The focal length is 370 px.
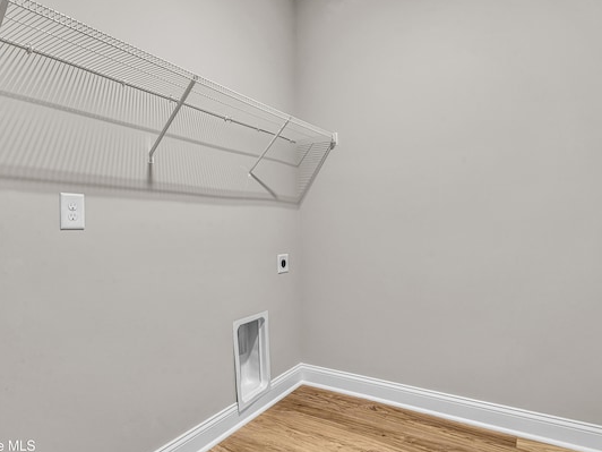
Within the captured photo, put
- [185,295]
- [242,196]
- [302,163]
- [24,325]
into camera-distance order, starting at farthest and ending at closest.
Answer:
[302,163], [242,196], [185,295], [24,325]

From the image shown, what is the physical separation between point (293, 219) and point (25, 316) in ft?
4.81

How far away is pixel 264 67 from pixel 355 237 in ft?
3.55

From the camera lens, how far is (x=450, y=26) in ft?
6.10

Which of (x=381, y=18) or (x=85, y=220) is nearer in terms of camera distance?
(x=85, y=220)

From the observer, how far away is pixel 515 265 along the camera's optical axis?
173cm

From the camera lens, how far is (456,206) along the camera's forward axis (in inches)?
73.1

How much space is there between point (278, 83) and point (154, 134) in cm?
99

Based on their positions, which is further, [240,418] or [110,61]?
[240,418]

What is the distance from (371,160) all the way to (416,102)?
372 mm

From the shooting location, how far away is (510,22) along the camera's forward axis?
1725mm

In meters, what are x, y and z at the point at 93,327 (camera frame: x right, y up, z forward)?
(-0.69, -0.34, 1.22)

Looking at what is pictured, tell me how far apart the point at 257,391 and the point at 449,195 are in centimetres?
141

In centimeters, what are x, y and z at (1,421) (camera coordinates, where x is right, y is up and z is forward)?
(-82, -54, 100)

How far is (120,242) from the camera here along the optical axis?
1.30m

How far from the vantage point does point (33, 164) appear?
1071 mm

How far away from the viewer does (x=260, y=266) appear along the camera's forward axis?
198 centimetres

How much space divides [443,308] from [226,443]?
4.00 feet

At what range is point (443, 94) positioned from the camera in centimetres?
188

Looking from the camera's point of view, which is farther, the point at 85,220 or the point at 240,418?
the point at 240,418

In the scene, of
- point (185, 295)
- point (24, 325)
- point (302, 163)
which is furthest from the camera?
point (302, 163)

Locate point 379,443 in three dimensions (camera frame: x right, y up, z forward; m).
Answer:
(0.35, -0.97, 1.66)

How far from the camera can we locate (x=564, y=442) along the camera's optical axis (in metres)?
1.66
